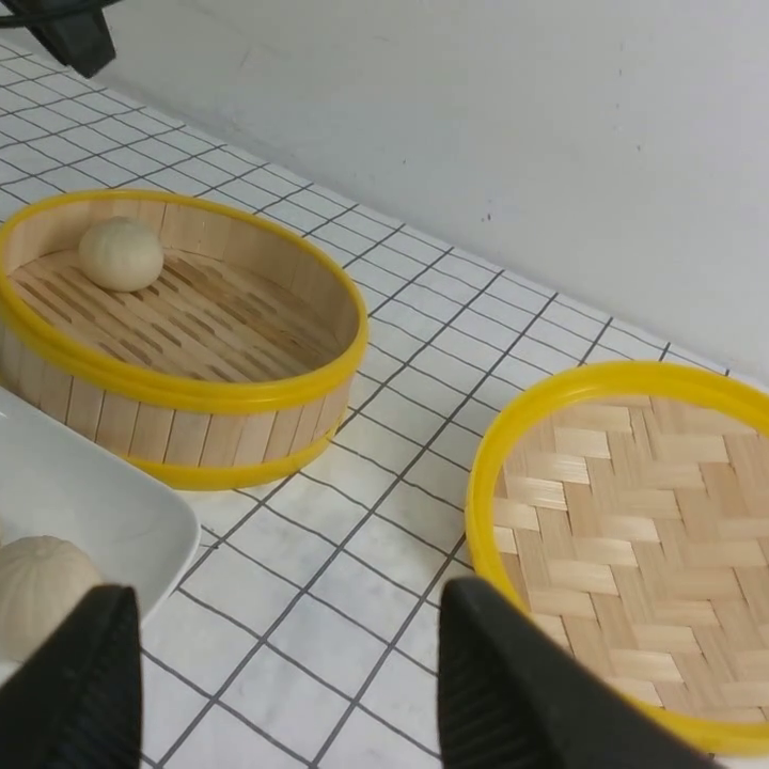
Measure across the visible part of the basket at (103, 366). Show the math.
Real size ≈ 22.4 cm
Opposite edges: (1, 228), (339, 420)
Size in the image = √((339 − 1)² + (420 − 228)²) = 389 px
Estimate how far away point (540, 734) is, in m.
0.081
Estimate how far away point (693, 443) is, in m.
0.534
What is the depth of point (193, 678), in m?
0.407
